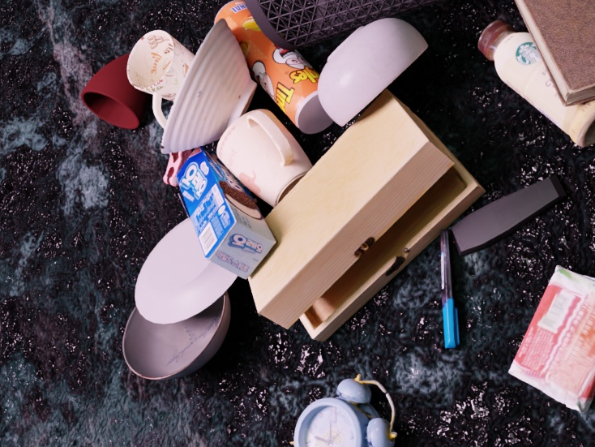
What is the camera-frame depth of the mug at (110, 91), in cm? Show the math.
Opposite edges: (105, 65), (135, 128)
Real size across the view ≈ 10.1 cm
Apparent size = sqrt((135 - 105)^2 + (128 - 65)^2) = 70 px
Focal length ≈ 740 px
Depth = focal length * real size / apparent size = 740 * 10.1 / 70 = 106.8 cm
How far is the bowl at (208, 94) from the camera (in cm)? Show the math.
Opposite edges: (227, 23), (164, 153)
Real size across the view ≈ 17.5 cm
Apparent size = sqrt((227 - 164)^2 + (153 - 23)^2) = 144 px
Depth = focal length * real size / apparent size = 740 * 17.5 / 144 = 89.9 cm
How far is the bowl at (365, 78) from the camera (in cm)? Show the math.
Opposite edges: (323, 108), (411, 24)
Real size across the view ≈ 13.2 cm
Apparent size = sqrt((411 - 323)^2 + (108 - 24)^2) = 122 px
Depth = focal length * real size / apparent size = 740 * 13.2 / 122 = 80.1 cm
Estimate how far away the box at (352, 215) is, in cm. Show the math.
Opposite edges: (258, 314), (437, 137)
Real size across the view ≈ 27.4 cm
Apparent size = sqrt((437 - 258)^2 + (314 - 137)^2) = 252 px
Depth = focal length * real size / apparent size = 740 * 27.4 / 252 = 80.5 cm
